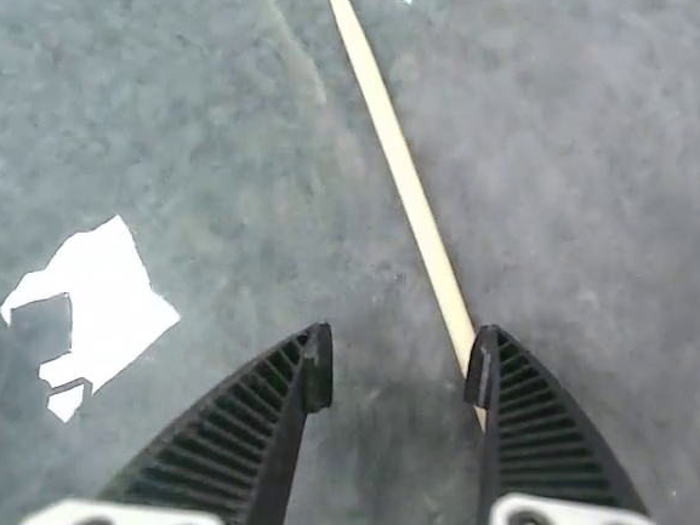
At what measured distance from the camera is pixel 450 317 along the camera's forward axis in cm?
13.9

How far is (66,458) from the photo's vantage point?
5.69 inches

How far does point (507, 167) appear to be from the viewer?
0.466ft

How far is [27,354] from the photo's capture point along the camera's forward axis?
0.146 m

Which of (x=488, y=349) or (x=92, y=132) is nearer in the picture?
(x=488, y=349)

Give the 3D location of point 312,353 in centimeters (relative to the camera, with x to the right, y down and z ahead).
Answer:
(-0.8, 1.9, 11.5)

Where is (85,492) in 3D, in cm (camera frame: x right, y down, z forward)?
(-6.8, 5.9, 14.4)

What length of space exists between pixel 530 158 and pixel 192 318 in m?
0.097

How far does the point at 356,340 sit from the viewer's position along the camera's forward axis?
0.142 meters

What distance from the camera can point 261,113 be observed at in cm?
14.6

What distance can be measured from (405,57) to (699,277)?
0.307ft

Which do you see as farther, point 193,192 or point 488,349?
point 193,192

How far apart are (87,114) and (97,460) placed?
0.297 ft

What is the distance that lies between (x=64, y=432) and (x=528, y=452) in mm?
116

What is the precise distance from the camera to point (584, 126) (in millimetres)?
141

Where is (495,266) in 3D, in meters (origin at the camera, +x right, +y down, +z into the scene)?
(0.037, 0.001, 0.141)

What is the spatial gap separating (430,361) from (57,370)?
9.6 cm

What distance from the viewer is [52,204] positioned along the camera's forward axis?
14.8cm

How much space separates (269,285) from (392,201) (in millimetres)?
39

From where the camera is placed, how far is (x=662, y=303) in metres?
0.139

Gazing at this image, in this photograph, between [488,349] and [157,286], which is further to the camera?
[157,286]
